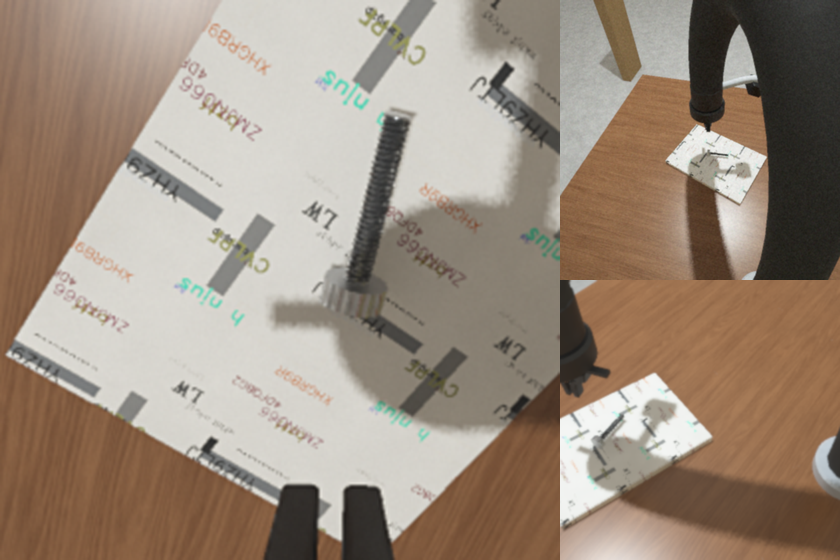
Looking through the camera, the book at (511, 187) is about two hundred six millimetres away.
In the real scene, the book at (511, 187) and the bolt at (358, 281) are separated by fifty-three millimetres, point to point.
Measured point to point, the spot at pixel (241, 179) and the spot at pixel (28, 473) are one hundred forty-two millimetres apart.
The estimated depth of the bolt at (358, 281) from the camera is two hundred seven millimetres.
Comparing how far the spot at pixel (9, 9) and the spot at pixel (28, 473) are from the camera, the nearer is the spot at pixel (9, 9).
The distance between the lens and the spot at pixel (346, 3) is one hundred ninety-two millimetres.
